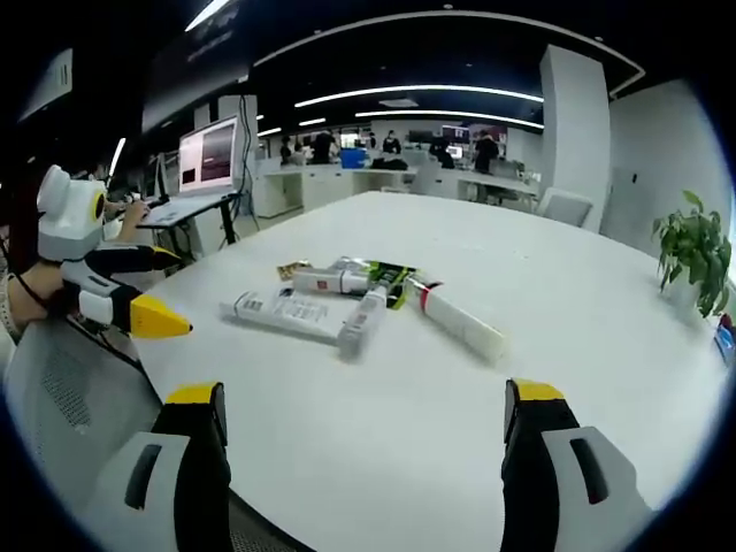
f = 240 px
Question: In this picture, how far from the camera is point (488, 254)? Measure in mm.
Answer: 497

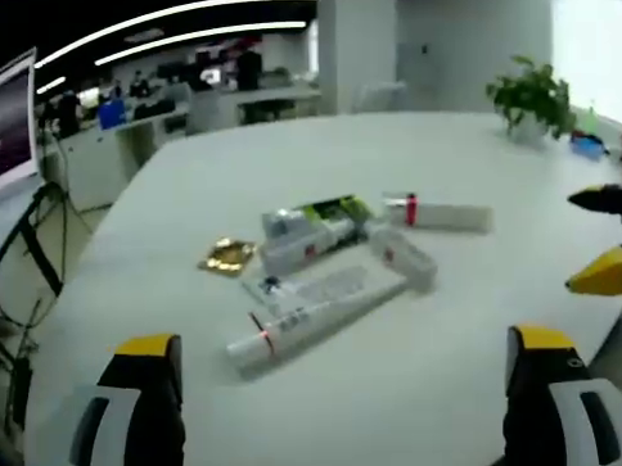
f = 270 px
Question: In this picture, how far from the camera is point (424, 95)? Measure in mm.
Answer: 3008

